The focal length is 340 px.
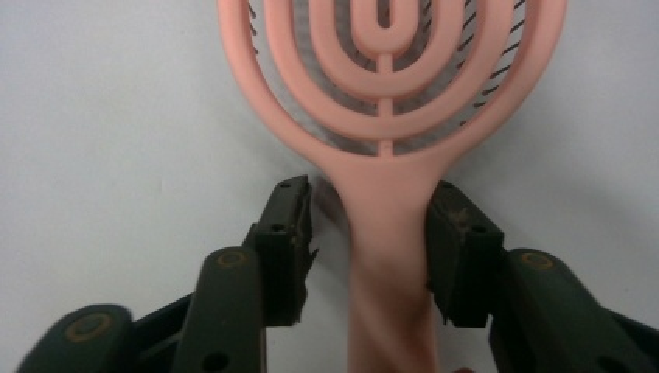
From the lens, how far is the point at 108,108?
110 mm

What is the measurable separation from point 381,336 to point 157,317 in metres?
0.047

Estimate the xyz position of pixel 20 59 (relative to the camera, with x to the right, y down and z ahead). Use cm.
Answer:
(-10.1, -4.1, 11.0)

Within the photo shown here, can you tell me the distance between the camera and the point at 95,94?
0.110 metres

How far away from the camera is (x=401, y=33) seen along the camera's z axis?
7.0 cm

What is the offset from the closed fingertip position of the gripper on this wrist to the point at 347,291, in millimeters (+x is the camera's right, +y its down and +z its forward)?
(-3, 29, 2)

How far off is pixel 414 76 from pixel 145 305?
11.3 cm

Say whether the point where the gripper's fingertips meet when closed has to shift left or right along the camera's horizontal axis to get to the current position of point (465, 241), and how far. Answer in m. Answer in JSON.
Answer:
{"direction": "right", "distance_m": 0.018}

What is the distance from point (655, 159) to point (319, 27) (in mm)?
114

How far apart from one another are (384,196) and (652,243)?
0.325 ft

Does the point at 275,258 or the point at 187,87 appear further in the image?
the point at 187,87

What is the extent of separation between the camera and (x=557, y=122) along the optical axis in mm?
107

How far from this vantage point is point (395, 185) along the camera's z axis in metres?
0.076

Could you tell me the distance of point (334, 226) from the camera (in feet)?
0.366

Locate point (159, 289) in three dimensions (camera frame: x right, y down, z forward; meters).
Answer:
(-0.058, 0.036, 0.116)

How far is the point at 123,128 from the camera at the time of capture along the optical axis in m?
0.111

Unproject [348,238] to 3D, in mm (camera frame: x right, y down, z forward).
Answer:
(7, 17, 112)

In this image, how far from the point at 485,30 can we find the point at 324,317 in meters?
0.096

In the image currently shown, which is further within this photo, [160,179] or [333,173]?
[160,179]

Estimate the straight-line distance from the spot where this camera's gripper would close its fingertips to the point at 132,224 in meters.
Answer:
0.075

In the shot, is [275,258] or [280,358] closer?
[275,258]

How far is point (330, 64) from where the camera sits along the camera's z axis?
0.071 metres

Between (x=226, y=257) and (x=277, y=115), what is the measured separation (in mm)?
31

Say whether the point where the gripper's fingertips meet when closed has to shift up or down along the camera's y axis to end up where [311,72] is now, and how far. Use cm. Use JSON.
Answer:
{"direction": "up", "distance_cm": 4.2}

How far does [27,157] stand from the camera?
0.112 metres
